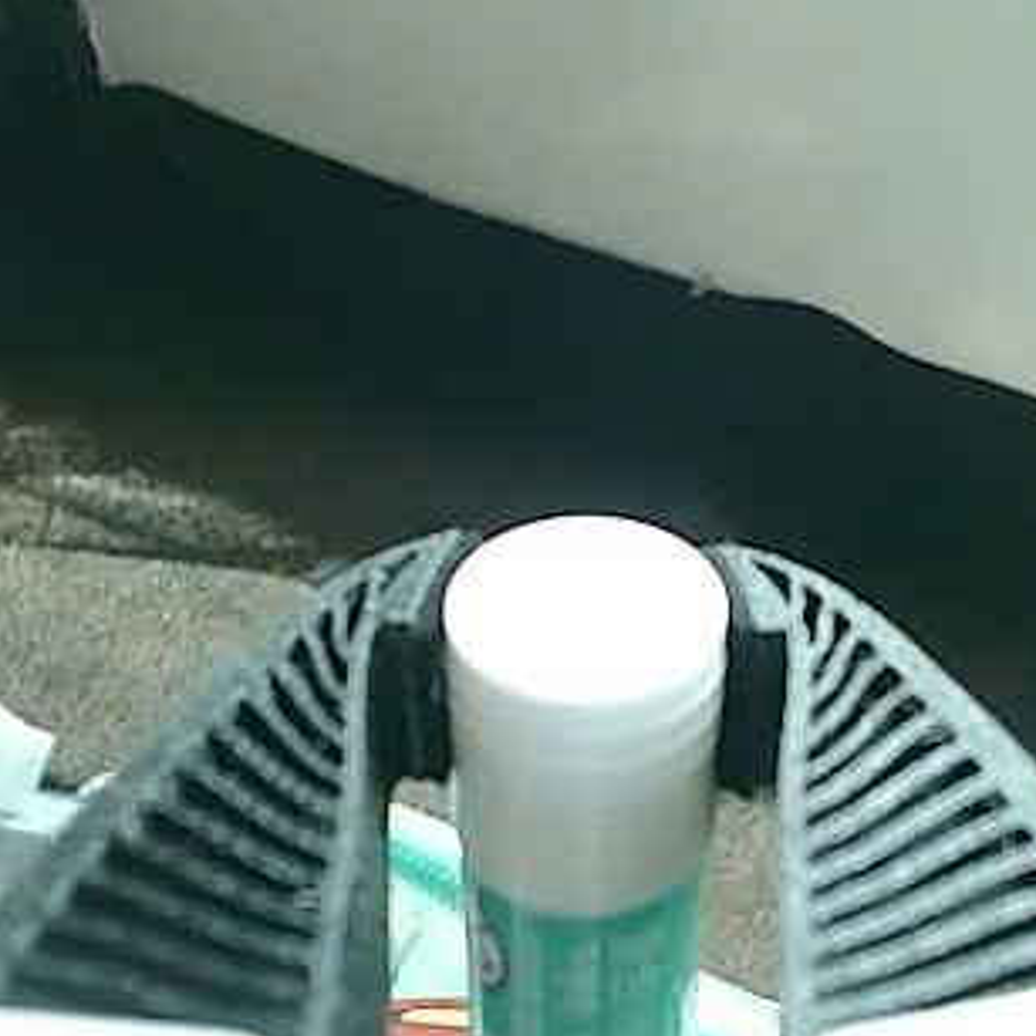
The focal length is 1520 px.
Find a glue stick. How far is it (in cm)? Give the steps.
Pixel: (582, 622)
Edge pixels: (464, 835), (706, 835)
Size in pixels = 706 - 464 = 242 px
True size: about 2.0 cm
Depth = focal length * true size / size in pixels = 1520 * 2.0 / 242 = 12.6 cm
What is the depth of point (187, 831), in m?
0.09
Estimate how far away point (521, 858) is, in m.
0.12
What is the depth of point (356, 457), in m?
0.51
